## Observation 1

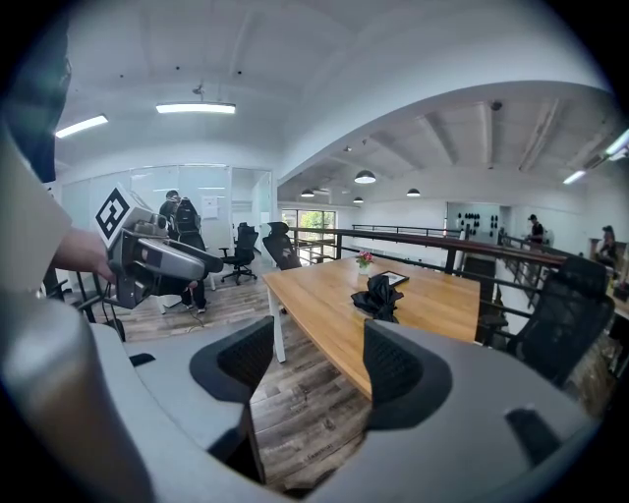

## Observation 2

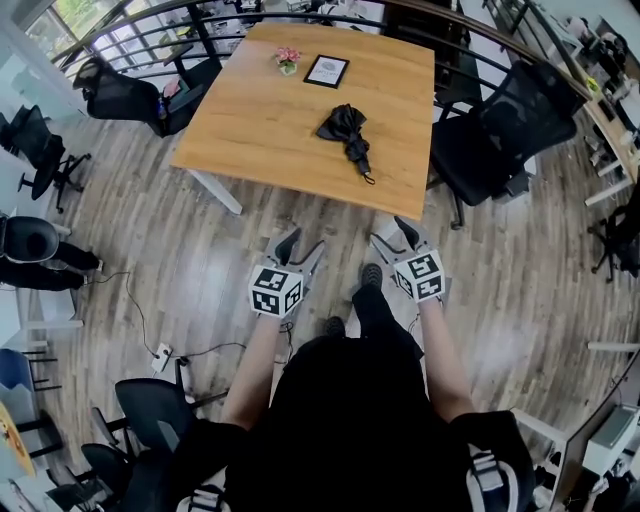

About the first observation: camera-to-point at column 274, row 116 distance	8.3 ft
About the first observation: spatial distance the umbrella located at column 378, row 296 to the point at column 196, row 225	6.8 ft
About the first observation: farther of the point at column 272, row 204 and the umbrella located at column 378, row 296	The point at column 272, row 204
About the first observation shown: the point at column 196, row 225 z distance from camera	5.1 ft
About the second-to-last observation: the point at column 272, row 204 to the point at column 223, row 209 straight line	3.7 ft
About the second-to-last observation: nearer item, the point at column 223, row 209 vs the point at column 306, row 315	The point at column 306, row 315
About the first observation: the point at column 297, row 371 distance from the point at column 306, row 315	2.8 ft
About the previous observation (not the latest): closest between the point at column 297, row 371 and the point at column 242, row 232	The point at column 297, row 371
